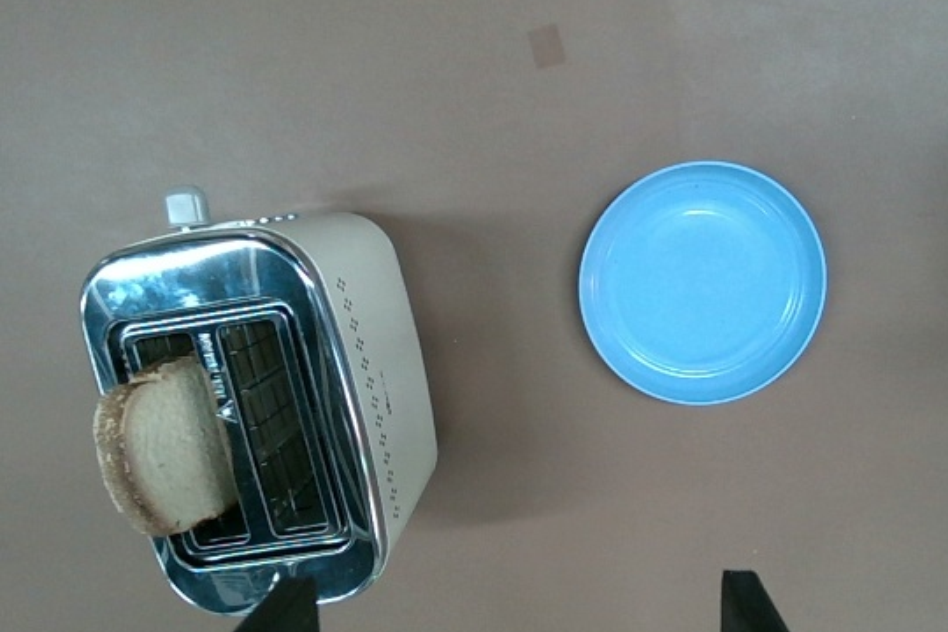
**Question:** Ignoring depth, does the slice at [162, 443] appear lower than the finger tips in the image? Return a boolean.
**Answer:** False.

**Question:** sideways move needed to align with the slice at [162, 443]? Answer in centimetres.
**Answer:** Should be 22.5 centimetres to the left.

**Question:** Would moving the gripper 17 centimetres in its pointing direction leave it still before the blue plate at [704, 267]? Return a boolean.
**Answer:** true

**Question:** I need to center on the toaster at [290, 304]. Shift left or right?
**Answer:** Left, no doubt.

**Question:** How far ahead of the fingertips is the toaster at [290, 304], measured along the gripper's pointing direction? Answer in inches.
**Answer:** About 9.3 inches, forward only.

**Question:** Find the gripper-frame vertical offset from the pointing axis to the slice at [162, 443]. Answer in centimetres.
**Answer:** For the arm to point straight at the slice at [162, 443], its up/down shift in the gripper's own frame is 2.4 centimetres down.

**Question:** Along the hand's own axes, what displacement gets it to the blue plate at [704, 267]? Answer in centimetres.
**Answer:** Go 12.3 centimetres to the right, 7.7 centimetres up and 40.4 centimetres forward.

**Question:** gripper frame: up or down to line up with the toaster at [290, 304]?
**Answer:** For pointing at the toaster at [290, 304], the required vertical shift in the tool frame is up.

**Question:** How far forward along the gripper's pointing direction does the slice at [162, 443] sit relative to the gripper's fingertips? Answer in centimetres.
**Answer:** I'd say 22.5 centimetres.

